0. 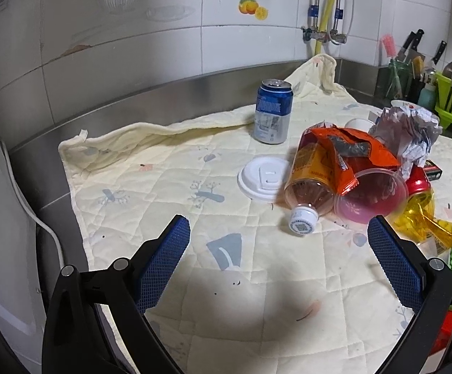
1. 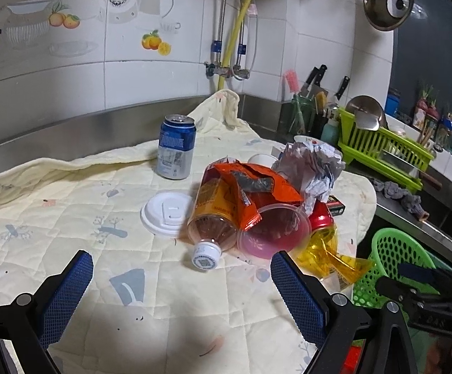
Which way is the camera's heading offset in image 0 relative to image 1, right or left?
left
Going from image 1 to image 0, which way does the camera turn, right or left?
left
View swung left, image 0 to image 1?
no
